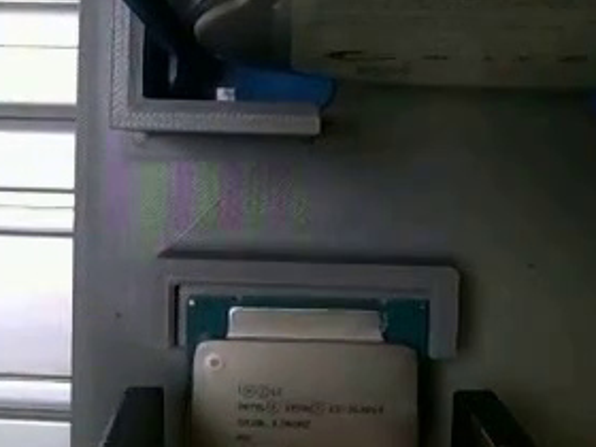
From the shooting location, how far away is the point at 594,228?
0.167 meters

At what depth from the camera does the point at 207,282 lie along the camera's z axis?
15.5 cm

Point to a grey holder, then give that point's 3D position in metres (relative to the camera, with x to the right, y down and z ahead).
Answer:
(309, 284), at (0.002, 0.011, 0.156)

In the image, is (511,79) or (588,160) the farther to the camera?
(588,160)

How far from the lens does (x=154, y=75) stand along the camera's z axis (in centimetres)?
12.8

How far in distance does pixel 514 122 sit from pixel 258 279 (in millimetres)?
58

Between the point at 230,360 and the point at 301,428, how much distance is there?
1.7 cm

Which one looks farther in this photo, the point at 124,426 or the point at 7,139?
the point at 7,139

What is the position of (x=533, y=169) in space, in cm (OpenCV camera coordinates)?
(4.5, -1.1, 16.5)

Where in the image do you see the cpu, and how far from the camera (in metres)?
[301,435], 0.153 metres

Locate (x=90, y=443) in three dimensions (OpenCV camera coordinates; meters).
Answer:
(-0.041, 0.043, 0.166)

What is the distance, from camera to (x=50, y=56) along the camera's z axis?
0.167 m

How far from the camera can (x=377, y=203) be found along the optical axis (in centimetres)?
16.5

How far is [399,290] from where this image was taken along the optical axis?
0.513 ft

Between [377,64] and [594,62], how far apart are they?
0.102ft

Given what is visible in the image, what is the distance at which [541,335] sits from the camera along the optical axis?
0.168 metres

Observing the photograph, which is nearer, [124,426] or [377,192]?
[124,426]

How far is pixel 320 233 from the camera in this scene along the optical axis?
165 millimetres
